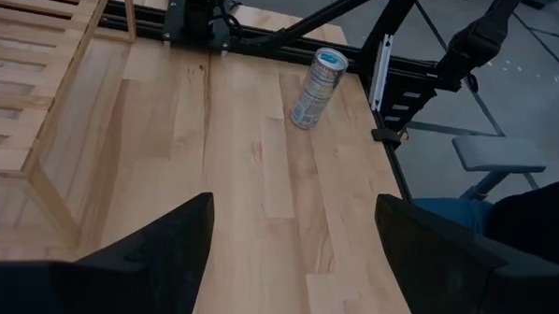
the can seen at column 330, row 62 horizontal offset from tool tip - right: 0.07 meters
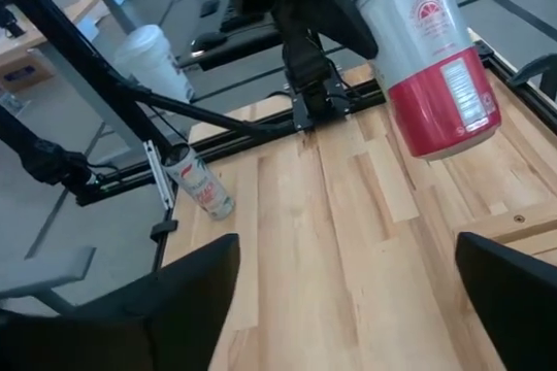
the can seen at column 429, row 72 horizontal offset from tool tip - right: 0.06 meters
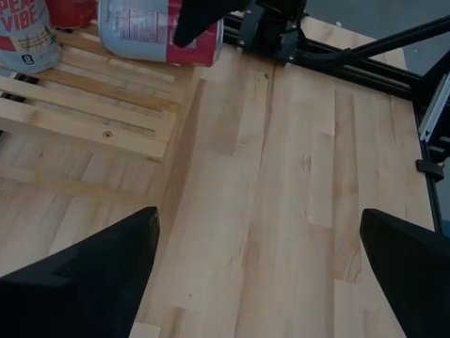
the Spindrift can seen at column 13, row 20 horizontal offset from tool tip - left: 0.20 meters
